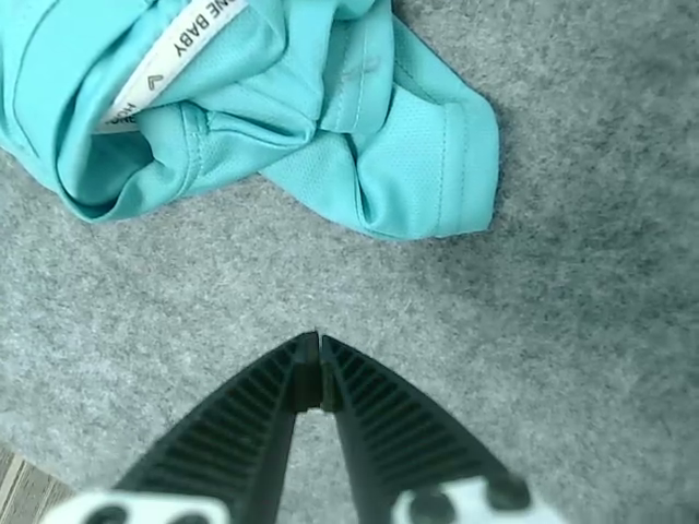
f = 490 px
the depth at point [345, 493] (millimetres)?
202
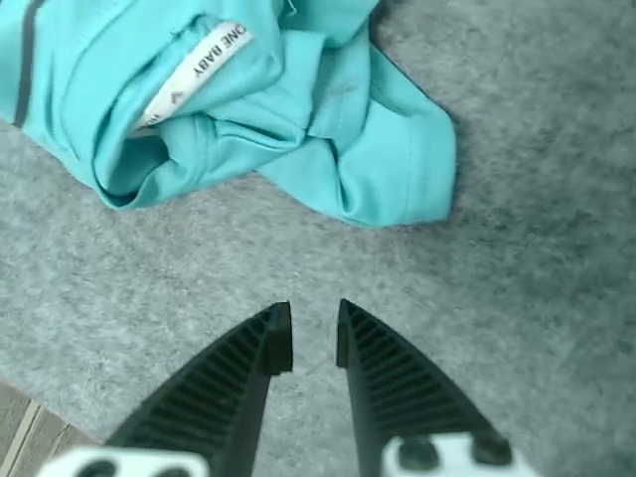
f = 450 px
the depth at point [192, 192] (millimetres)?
213
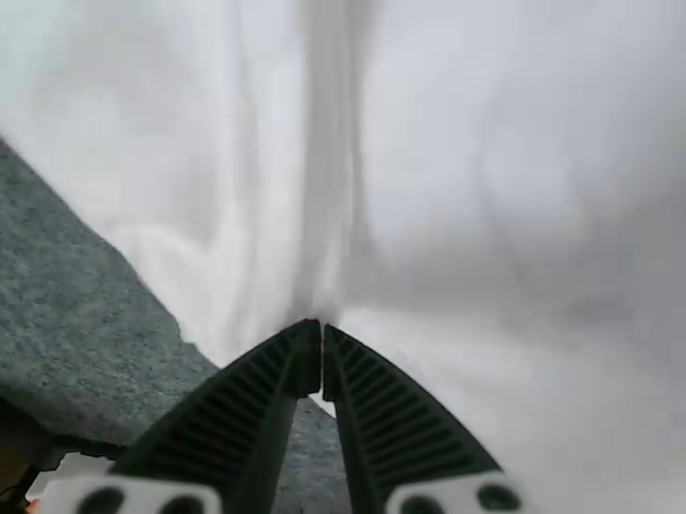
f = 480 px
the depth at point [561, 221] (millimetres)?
118
